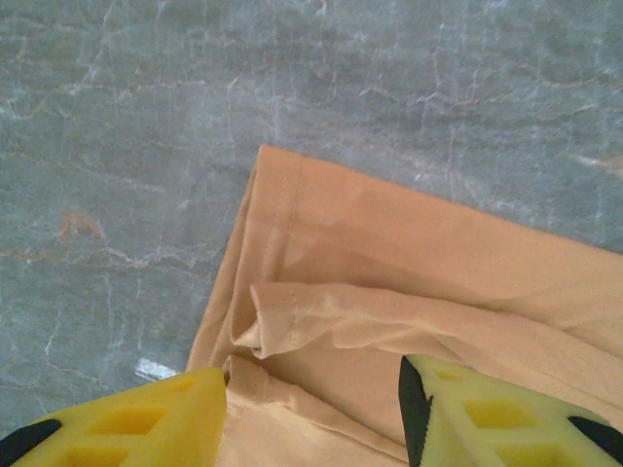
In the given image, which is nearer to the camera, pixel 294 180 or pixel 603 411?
pixel 294 180

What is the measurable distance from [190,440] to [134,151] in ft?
0.410

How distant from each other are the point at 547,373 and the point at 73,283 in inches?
8.41

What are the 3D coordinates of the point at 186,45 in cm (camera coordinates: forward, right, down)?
(15.3, -4.8, -7.6)

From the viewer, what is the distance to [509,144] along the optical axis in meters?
0.163

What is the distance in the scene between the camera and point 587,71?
16.1 centimetres

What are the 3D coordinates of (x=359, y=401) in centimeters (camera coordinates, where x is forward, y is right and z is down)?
(17.3, 2.4, 7.6)

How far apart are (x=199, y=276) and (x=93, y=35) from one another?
0.105 meters

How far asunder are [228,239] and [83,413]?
10.2 centimetres

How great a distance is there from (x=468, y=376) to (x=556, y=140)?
0.447 ft

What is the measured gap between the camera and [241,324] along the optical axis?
0.512 ft

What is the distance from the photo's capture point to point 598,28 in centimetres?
16.0

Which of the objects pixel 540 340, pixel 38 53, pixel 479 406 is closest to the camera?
pixel 479 406

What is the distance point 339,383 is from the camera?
17.1cm

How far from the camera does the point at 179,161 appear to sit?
0.517 ft

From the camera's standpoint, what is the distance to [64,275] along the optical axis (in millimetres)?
161

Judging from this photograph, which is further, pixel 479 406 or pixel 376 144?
pixel 376 144

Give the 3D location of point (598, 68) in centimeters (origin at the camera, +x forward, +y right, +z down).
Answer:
(16.1, 12.4, -7.1)

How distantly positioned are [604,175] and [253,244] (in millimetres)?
156

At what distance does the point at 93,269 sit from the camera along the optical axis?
161 millimetres

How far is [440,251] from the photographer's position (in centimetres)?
16.7

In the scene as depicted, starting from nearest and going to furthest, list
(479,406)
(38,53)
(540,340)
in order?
1. (479,406)
2. (38,53)
3. (540,340)

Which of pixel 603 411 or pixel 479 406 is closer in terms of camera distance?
pixel 479 406
